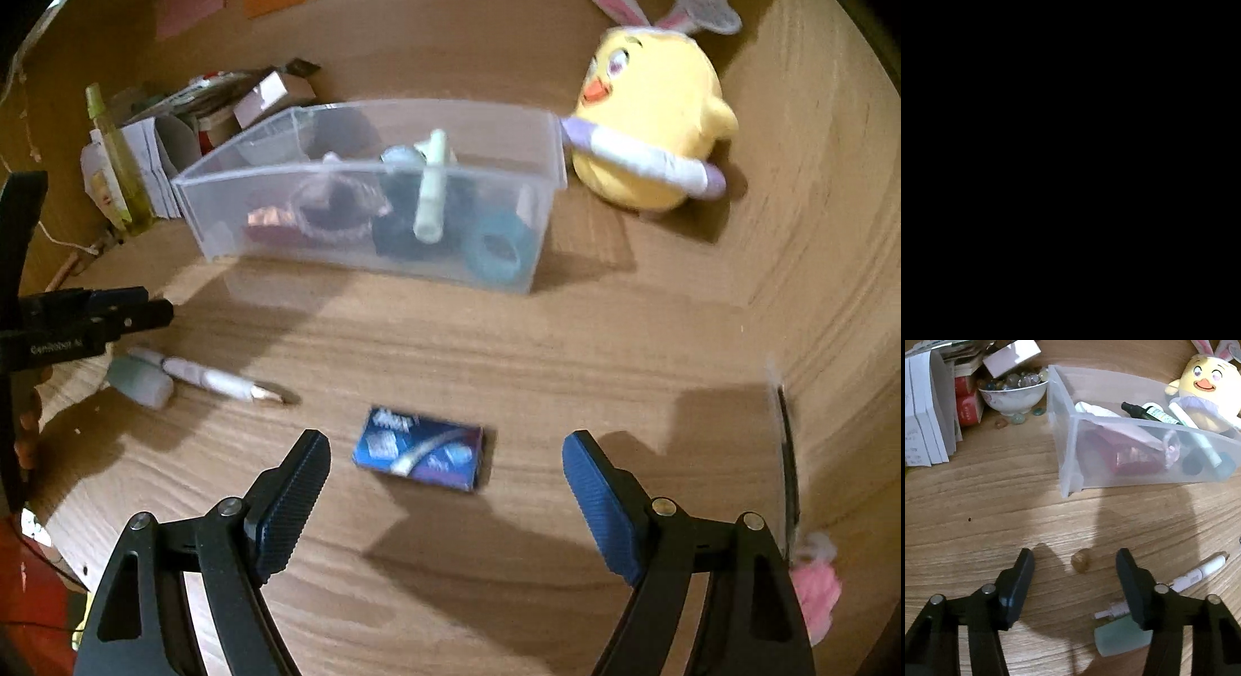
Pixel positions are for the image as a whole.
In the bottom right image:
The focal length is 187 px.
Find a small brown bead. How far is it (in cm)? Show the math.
Position in the image: (1081, 560)
Opposite edges: (1070, 560), (1090, 560)
Size in pixels = 1090 − 1070 = 20 px
True size ≈ 1.5 cm
Distance = focal length × true size / size in pixels = 187 × 1.5 / 20 = 14.0 cm
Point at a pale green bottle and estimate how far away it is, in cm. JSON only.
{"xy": [1121, 637], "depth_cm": 8.8}
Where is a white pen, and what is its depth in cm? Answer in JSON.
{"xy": [1202, 570], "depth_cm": 12.0}
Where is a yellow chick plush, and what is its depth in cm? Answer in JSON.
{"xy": [1210, 396], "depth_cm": 23.5}
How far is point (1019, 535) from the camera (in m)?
0.14
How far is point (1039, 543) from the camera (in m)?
0.14
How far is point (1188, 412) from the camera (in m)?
0.27
